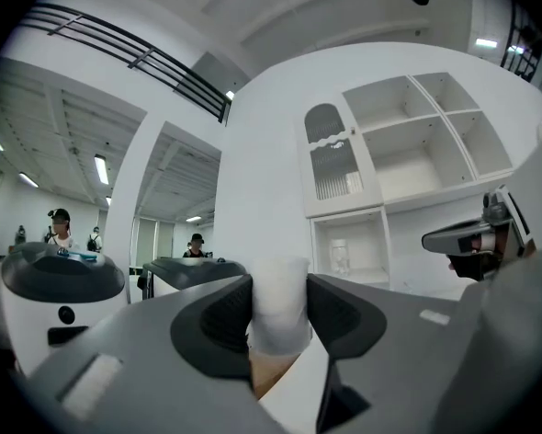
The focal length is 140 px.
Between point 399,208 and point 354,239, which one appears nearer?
point 399,208

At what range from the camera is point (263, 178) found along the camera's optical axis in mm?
1061

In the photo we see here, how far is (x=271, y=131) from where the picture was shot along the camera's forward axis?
1.10 metres

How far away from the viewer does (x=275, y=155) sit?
1025 mm

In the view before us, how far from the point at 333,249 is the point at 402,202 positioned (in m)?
0.31

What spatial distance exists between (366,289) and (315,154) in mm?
604

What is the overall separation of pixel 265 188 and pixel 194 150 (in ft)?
4.05

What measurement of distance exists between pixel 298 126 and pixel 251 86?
1747 millimetres

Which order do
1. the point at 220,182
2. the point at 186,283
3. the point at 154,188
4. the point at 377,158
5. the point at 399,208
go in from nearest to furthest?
the point at 399,208
the point at 186,283
the point at 377,158
the point at 220,182
the point at 154,188

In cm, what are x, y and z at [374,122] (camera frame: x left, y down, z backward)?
(-61.9, -56.5, -60.5)

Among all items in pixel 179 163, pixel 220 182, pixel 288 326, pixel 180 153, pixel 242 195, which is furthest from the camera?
pixel 179 163

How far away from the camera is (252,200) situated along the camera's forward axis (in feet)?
3.60

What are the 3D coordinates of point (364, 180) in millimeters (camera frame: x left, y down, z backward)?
(-332, -128, -425)

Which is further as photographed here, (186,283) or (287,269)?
(186,283)

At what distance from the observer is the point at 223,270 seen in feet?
2.10

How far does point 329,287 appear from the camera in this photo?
7.1 centimetres

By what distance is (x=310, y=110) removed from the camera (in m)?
0.60

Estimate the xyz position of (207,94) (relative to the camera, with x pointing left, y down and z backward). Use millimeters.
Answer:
(1023, -1901, -1613)

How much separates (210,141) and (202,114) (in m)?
0.37

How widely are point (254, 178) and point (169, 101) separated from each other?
1.31 metres

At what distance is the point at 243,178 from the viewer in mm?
1207

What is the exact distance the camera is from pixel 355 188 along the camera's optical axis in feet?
1.46

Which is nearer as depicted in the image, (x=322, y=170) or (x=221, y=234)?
(x=322, y=170)
